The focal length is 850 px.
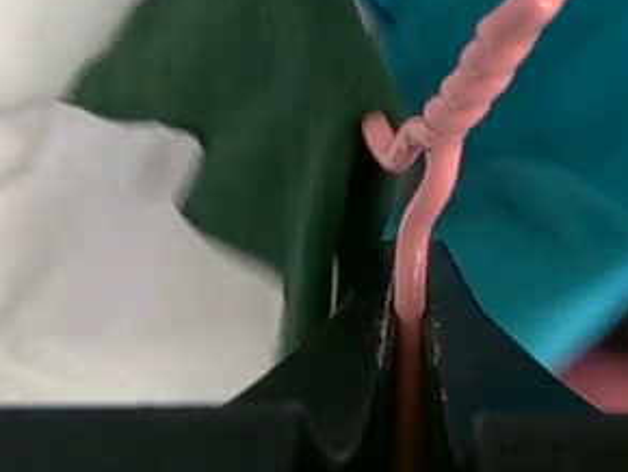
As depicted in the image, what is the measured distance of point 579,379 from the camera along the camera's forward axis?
248mm

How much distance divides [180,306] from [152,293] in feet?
0.06

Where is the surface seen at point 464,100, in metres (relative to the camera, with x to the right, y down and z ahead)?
(0.020, -0.018, 0.109)

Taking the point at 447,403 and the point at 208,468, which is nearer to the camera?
the point at 208,468

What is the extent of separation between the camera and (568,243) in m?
0.23

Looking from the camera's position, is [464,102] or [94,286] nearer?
[464,102]

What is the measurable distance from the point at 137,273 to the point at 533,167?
1.033 ft

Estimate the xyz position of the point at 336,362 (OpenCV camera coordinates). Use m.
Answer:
(0.003, 0.013, 0.093)

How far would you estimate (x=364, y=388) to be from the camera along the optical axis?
0.277 ft

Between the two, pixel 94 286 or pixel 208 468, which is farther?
pixel 94 286

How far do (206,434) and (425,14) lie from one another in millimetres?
527

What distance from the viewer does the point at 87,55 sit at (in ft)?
1.74

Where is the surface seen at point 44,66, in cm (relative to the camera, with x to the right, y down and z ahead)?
(-15.9, -10.3, 52.3)

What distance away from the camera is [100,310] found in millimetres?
514

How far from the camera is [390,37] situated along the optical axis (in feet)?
1.87

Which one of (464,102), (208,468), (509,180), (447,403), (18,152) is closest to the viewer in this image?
(208,468)

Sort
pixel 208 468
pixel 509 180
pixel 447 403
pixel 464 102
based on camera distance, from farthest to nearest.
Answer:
pixel 509 180 → pixel 464 102 → pixel 447 403 → pixel 208 468

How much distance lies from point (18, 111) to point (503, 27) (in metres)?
0.46

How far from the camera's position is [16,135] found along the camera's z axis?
0.51 meters

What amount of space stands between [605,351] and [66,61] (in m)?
0.39

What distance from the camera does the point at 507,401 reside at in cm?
8.0

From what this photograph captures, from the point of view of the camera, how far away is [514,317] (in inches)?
8.76

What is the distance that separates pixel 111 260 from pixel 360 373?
0.45 metres
